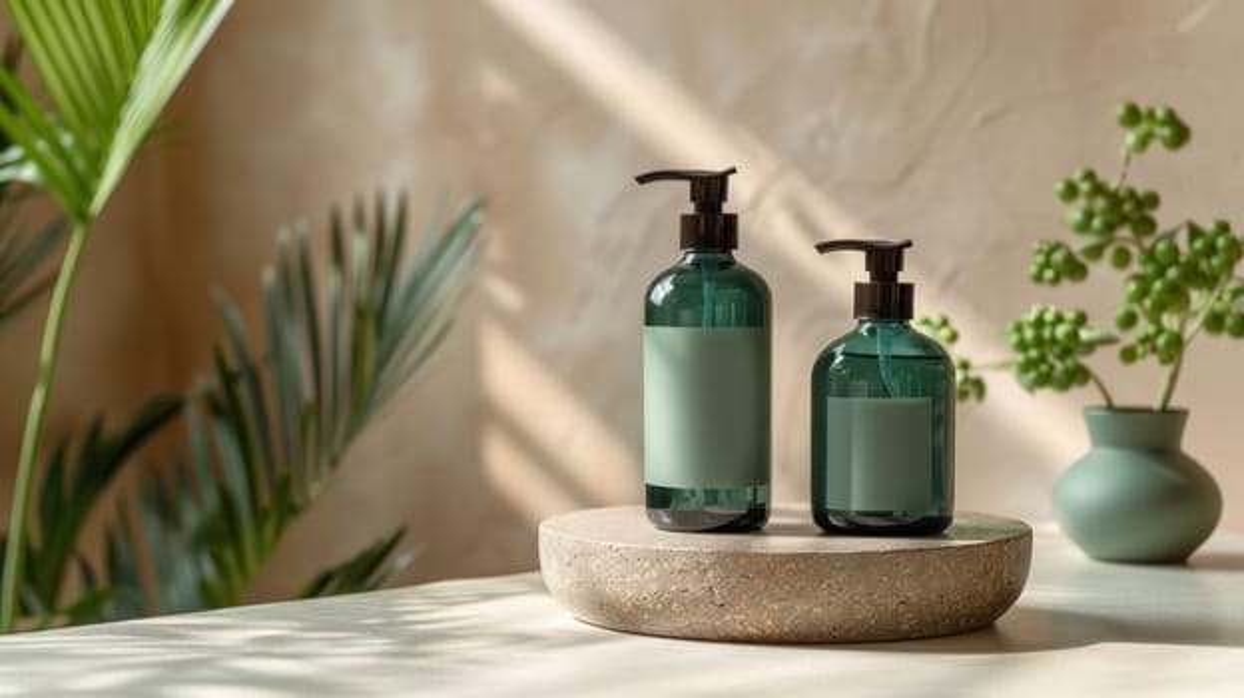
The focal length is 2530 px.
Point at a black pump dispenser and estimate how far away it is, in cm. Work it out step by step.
Location: (706, 208)
Endpoints: (680, 170), (726, 248)
Size in pixels = sqrt((726 - 680)^2 + (248 - 170)^2) = 91 px
True size: about 4.8 cm
Depth = focal length * true size / size in pixels = 2530 * 4.8 / 91 = 133.5 cm
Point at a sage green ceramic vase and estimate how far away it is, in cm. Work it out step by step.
Location: (1137, 489)
Endpoints: (1085, 409), (1181, 561)
Size in pixels = sqrt((1181 - 1085)^2 + (561 - 409)^2) = 180 px
True size: about 11.2 cm
Depth = focal length * true size / size in pixels = 2530 * 11.2 / 180 = 157.4 cm
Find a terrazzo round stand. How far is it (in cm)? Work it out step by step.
Location: (784, 579)
Endpoints: (541, 571), (1023, 583)
Size in pixels = sqrt((1023 - 541)^2 + (583 - 571)^2) = 482 px
True size: about 24.6 cm
Depth = focal length * true size / size in pixels = 2530 * 24.6 / 482 = 129.1 cm
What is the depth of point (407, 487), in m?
2.263
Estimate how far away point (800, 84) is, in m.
1.903
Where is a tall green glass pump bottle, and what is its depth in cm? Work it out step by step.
Location: (708, 375)
Endpoints: (704, 172), (708, 527)
Size in pixels = sqrt((708 - 704)^2 + (527 - 172)^2) = 355 px
True size: about 19.0 cm
Depth = focal length * true size / size in pixels = 2530 * 19.0 / 355 = 135.4 cm
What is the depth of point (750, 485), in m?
1.348
